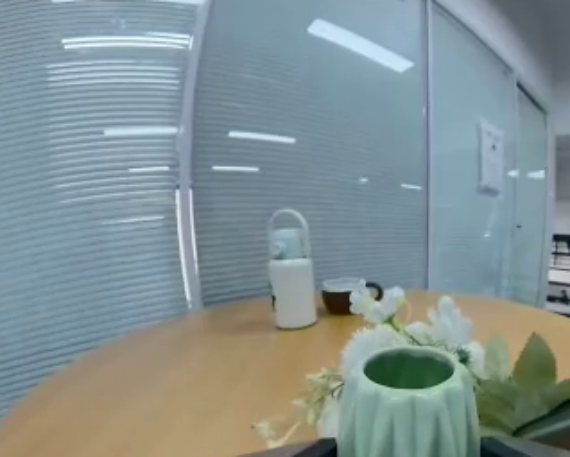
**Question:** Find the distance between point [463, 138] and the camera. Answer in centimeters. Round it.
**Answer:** The camera is 138 centimeters from point [463, 138].

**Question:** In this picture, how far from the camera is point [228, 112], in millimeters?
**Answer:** Somewhere near 953 millimeters.

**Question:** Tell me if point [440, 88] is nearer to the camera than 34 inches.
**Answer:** no

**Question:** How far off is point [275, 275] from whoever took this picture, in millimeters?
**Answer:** Depth: 504 millimeters.

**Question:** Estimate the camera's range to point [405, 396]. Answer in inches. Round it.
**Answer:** Roughly 2 inches.

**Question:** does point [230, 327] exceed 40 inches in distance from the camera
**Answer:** no

